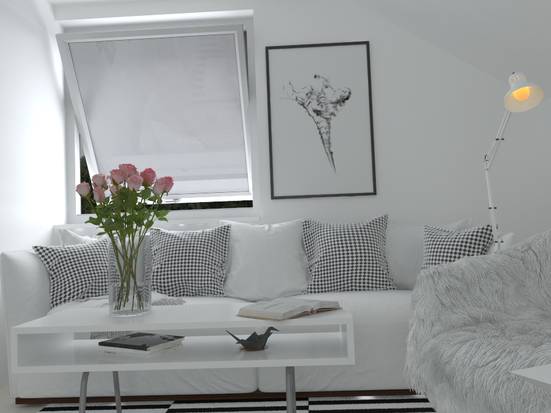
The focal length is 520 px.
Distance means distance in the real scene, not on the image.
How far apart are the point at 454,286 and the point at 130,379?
5.27 ft

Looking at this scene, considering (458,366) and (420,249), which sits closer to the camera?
(458,366)

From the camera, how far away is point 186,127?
3.91 metres

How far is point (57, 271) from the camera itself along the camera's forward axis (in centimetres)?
286

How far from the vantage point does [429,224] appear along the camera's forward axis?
3530 mm

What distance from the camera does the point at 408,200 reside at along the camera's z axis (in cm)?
354

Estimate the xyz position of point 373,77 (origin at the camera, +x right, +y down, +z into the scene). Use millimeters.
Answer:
(680, -892, 3597)

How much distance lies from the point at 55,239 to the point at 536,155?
11.0 ft

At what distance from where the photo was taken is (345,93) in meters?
3.59

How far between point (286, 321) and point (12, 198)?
2.12 meters

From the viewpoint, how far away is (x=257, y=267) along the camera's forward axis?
3003mm

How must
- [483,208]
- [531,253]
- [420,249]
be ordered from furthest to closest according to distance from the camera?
[483,208] → [420,249] → [531,253]

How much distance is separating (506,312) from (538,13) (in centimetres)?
168

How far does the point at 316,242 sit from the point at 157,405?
124 centimetres

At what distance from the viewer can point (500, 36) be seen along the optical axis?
3.03 m

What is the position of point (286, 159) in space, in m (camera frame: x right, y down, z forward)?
(0.08, -0.32, 3.60)

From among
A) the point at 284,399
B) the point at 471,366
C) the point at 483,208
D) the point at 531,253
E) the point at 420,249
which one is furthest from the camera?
the point at 483,208

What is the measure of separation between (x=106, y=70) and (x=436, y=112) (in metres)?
2.34

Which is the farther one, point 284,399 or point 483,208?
point 483,208

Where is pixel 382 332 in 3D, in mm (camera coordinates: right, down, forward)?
(505, 594, 2459)

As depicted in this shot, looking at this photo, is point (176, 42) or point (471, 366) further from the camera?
point (176, 42)

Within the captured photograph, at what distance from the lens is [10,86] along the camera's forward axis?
315 centimetres

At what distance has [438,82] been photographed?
357cm
